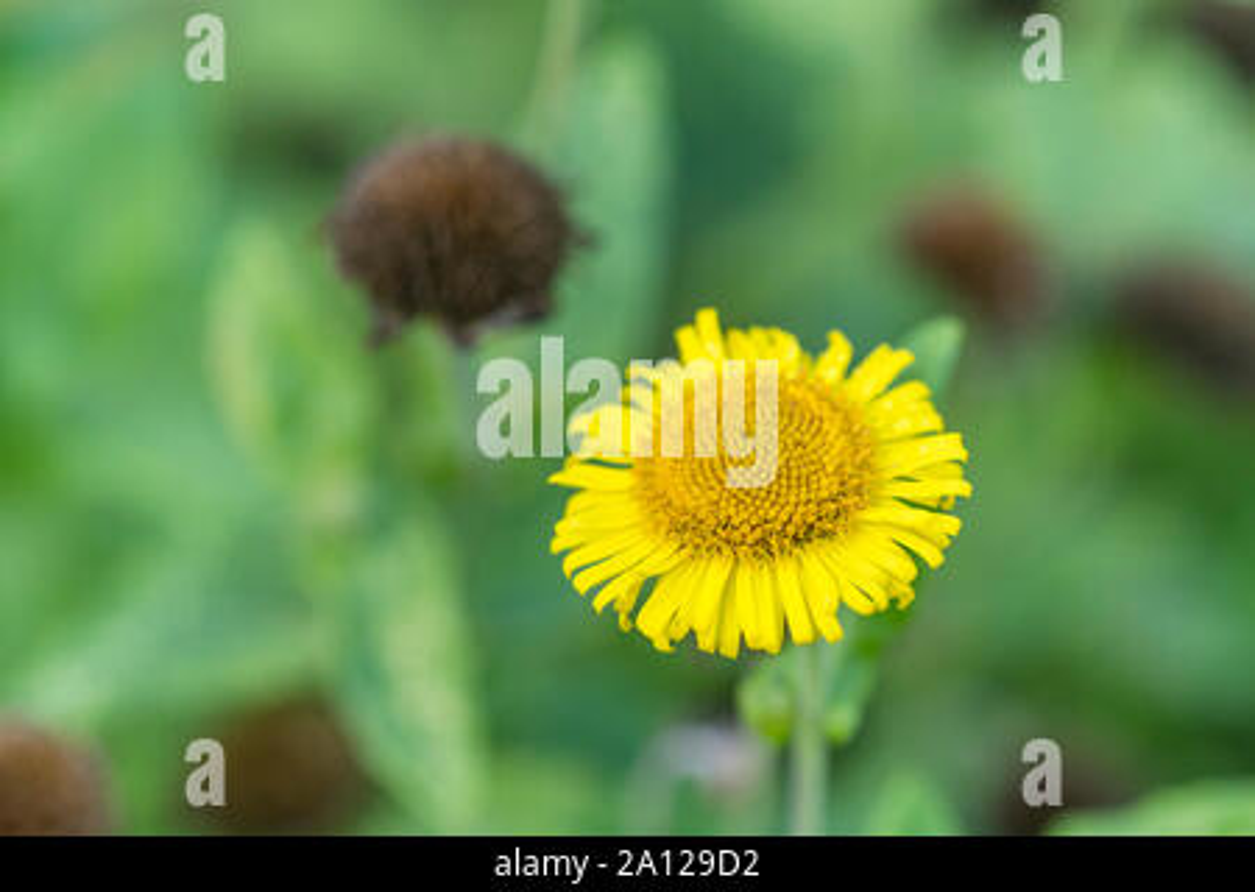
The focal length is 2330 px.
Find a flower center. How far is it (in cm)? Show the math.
Location: (785, 494)
Edge pixels: (651, 517), (871, 444)
Apparent size = sqrt((871 - 651)^2 + (517 - 444)^2) = 232 px
Physical size: about 1.3 cm
Depth = focal length * physical size / apparent size = 2330 * 1.3 / 232 = 13.1 cm
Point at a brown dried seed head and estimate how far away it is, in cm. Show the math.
Location: (453, 235)
Edge pixels: (330, 227), (573, 243)
Apparent size = sqrt((573 - 330)^2 + (243 - 227)^2) = 244 px
Physical size: about 1.6 cm
Depth = focal length * physical size / apparent size = 2330 * 1.6 / 244 = 15.3 cm
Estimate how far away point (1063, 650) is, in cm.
20.5
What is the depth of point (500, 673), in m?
0.196
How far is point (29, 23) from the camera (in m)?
0.226
